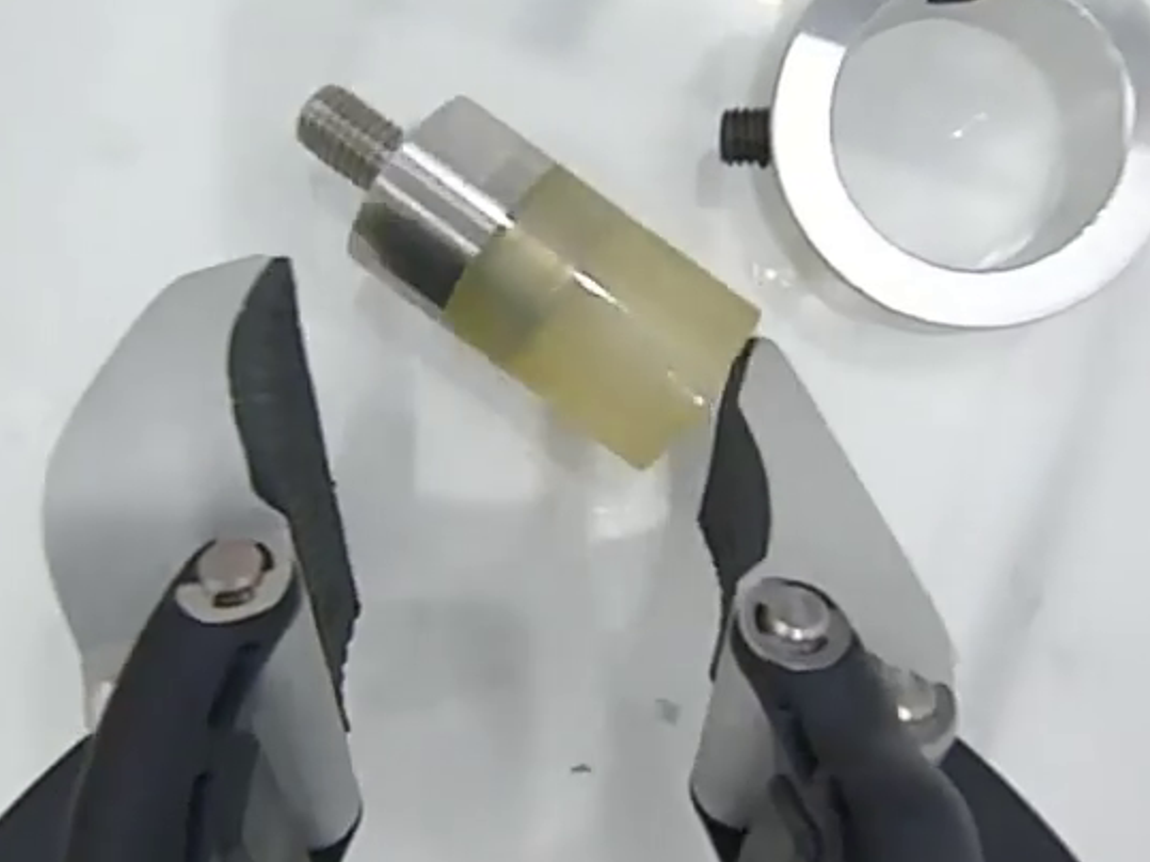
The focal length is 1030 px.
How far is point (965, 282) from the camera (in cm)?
13.0
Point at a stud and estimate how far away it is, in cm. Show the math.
Pixel: (540, 282)
Edge pixels: (452, 334), (568, 173)
Apparent span = sqrt((568 - 452)**2 + (334 - 173)**2) = 198 px
True span ~ 2.4 cm
Distance = focal length * true span / apparent span = 1030 * 2.4 / 198 = 12.5 cm
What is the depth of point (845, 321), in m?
0.14
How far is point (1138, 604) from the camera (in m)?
0.14
